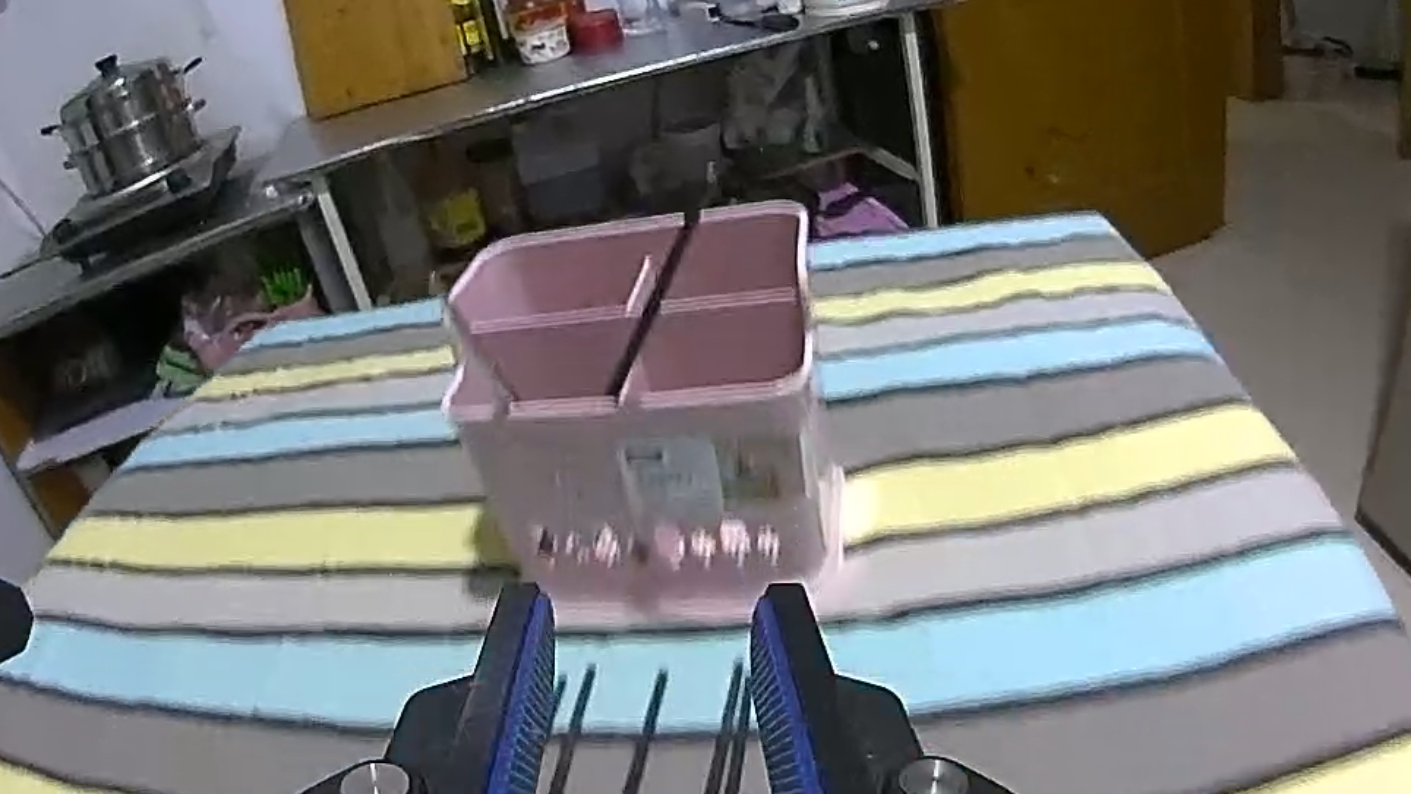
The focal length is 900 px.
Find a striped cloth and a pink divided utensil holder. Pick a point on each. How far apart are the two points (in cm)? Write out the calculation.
Striped cloth: pixel (1102, 591), depth ≈ 32.3 cm
Pink divided utensil holder: pixel (695, 485), depth ≈ 34.8 cm
Gap across the image ≈ 17.0 cm
Depth gap = 34.8 − 32.3 = 2.5 cm
Straight-line distance = √(gap across the image² + depth gap²) = √(17.0² + 2.5²) = 17.2 cm
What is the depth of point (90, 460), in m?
1.495
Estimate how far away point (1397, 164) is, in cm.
206.5
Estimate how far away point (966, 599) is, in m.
0.344
